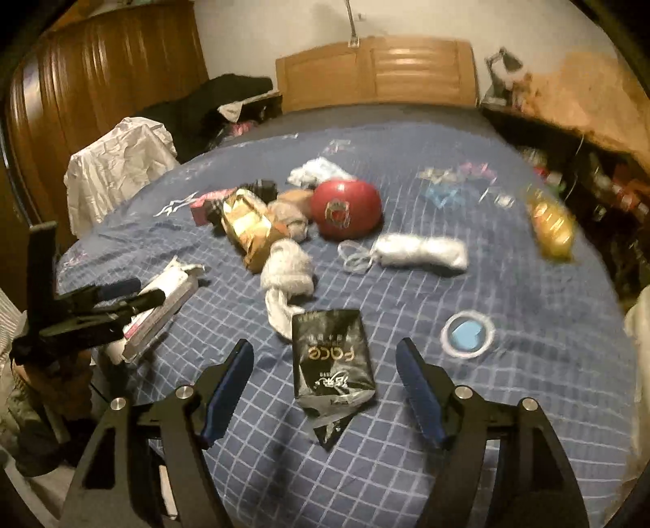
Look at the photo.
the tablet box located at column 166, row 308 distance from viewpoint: 23.6cm
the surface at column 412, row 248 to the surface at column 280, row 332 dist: 14.3cm
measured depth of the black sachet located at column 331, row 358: 15.2cm
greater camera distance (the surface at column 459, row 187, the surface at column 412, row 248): The surface at column 459, row 187
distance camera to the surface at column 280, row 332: 19.3cm
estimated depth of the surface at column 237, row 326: 22.1cm
